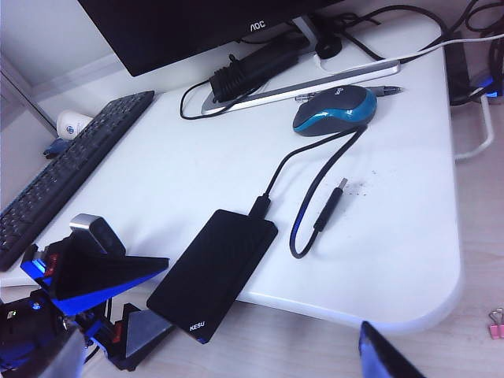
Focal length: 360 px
### From the camera's view, is the claim 'the mouse is not left of the portable hard drive' mistaken?
no

### Once the picture is rotated 180 degrees, which would have the larger top-origin y pixel value, the mouse or the portable hard drive?
the mouse

### If one person said the portable hard drive is left of the mouse and another said the mouse is left of the portable hard drive, which claim would be right, the first claim or the second claim?
the first claim

